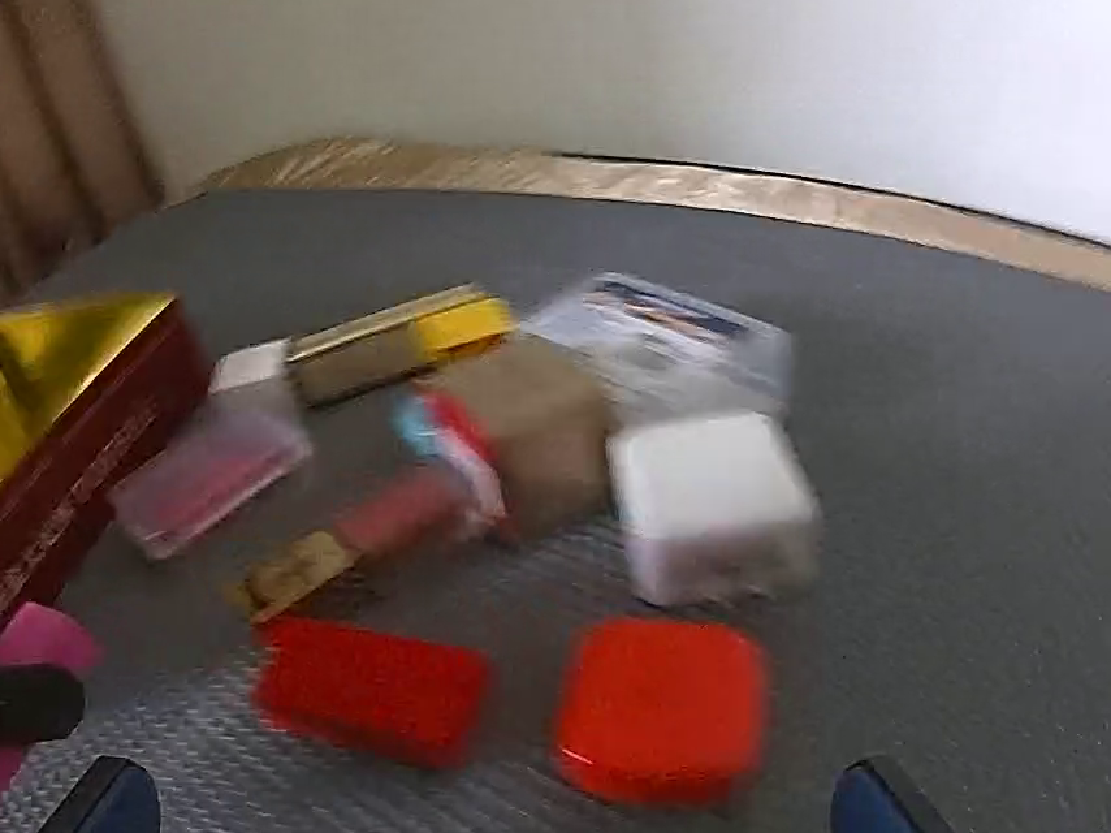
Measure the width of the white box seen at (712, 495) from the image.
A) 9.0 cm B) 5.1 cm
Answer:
B)
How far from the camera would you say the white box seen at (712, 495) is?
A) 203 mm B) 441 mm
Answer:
A)
